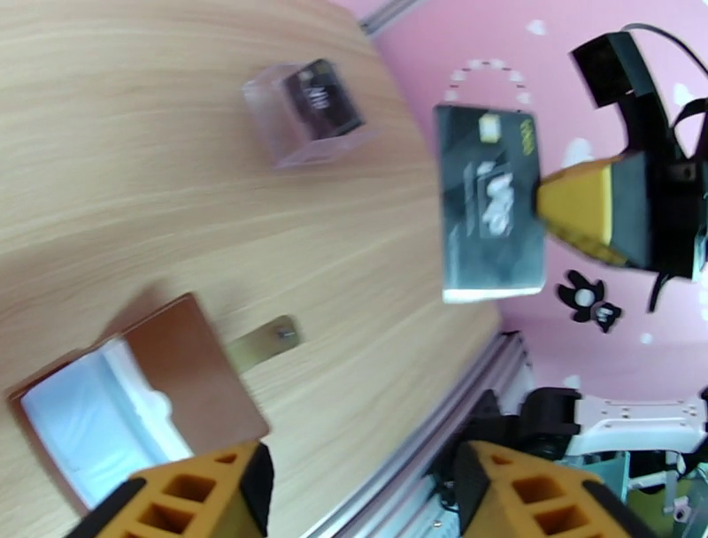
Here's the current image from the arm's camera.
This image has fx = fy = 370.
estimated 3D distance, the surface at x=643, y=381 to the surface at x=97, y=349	33.4 in
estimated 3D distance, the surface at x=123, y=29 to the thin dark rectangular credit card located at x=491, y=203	15.0 in
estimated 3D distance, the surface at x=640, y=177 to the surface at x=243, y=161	12.4 in
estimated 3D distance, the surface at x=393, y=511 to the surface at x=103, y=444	10.9 in
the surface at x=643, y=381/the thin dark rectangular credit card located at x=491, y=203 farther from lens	the surface at x=643, y=381
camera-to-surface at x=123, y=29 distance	9.7 in
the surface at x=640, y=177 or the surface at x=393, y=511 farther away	the surface at x=393, y=511
